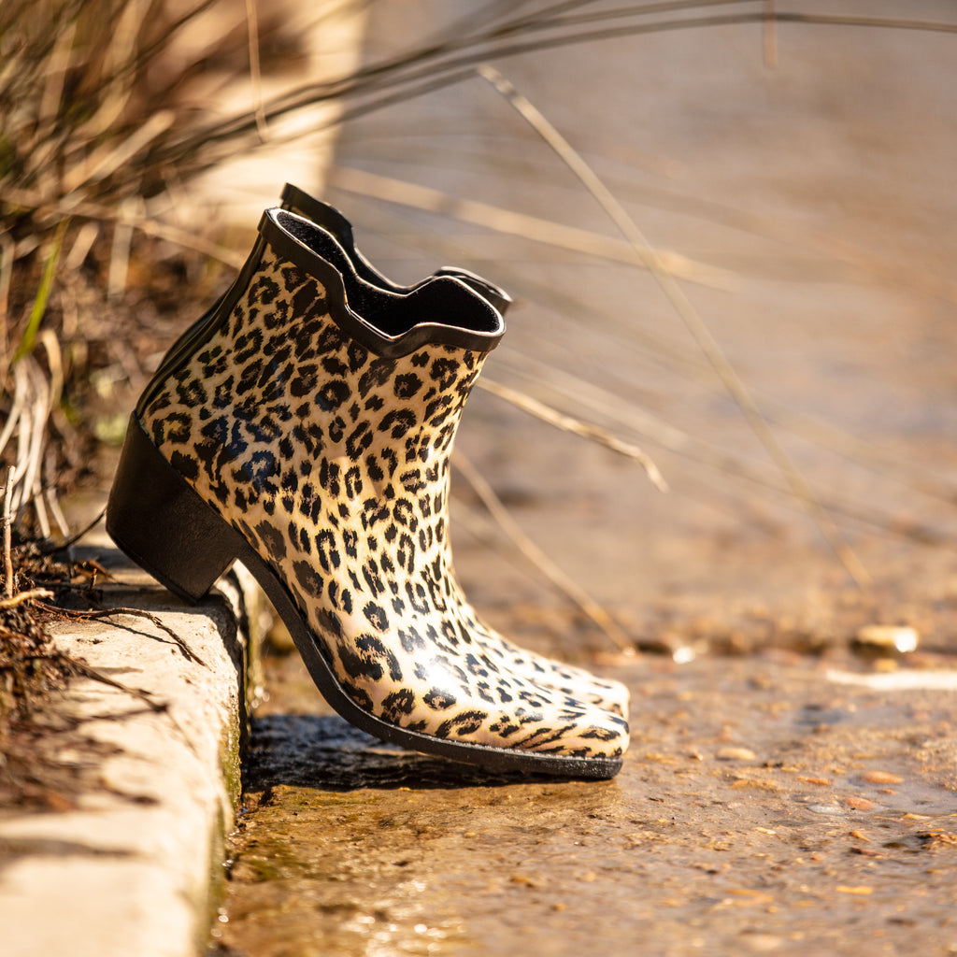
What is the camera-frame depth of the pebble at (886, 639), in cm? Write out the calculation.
Edge pixels: (853, 638), (919, 639)
True size across the line of sight ≈ 3.0 cm
Size in pixels = sqrt((919 - 853)^2 + (639 - 638)^2) = 66 px
Focal length ≈ 7870 px
Depth = focal length * true size / size in pixels = 7870 * 3.0 / 66 = 357.7 cm
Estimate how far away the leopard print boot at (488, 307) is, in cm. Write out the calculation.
Edge pixels: (284, 187), (625, 715)
True size across the line of sight ≈ 27.4 cm
Size in pixels = sqrt((625 - 284)^2 + (715 - 187)^2) = 629 px
Depth = focal length * true size / size in pixels = 7870 * 27.4 / 629 = 342.8 cm
